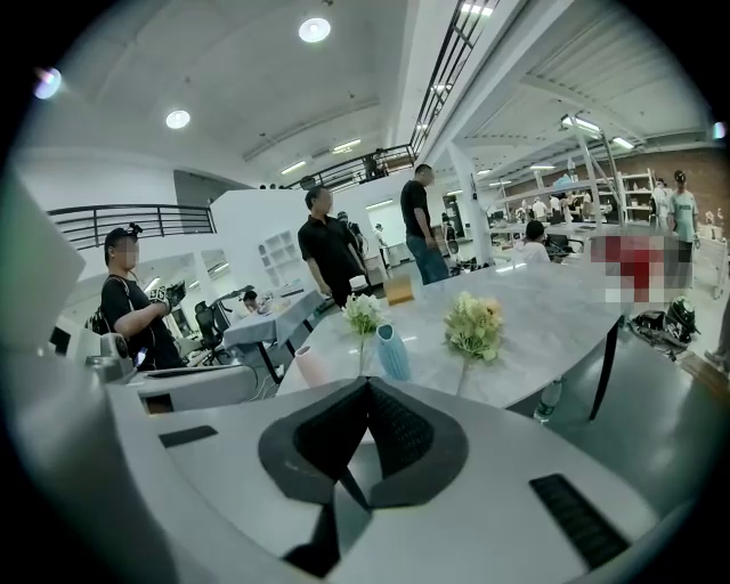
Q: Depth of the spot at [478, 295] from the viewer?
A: 56.4 cm
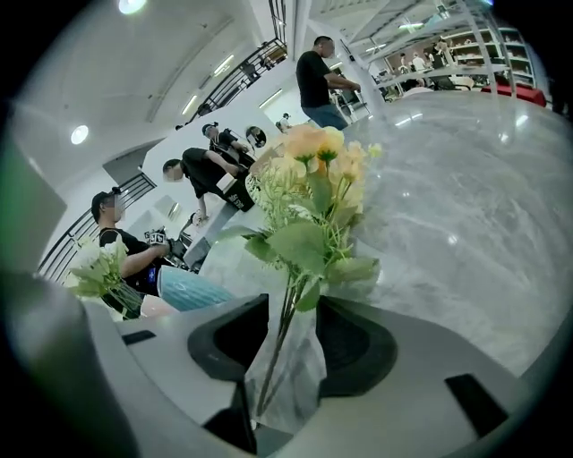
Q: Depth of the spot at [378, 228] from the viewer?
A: 13.4 cm
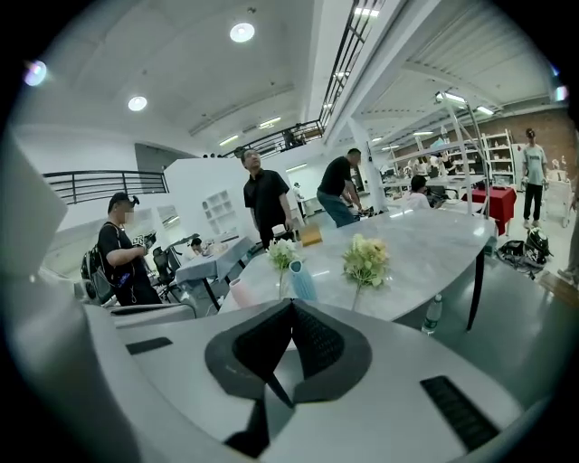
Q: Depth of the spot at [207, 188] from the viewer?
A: 346.8 cm
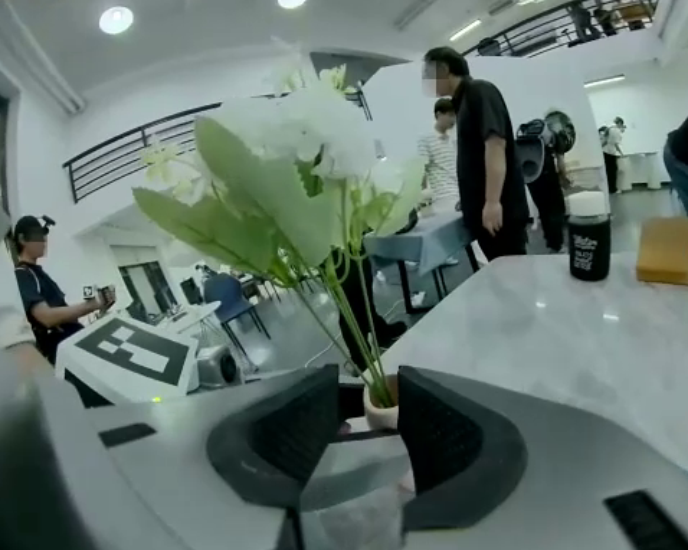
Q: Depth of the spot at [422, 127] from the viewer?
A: 311.0 cm
